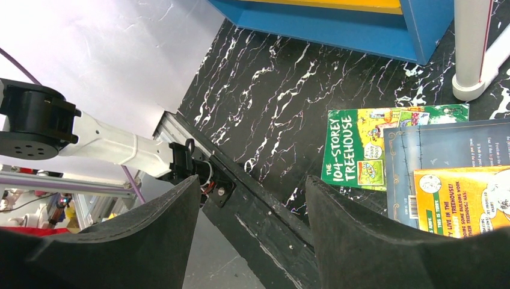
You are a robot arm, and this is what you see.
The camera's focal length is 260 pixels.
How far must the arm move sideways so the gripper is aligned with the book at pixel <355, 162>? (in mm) right 172 mm
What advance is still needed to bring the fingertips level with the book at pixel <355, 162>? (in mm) 167 mm
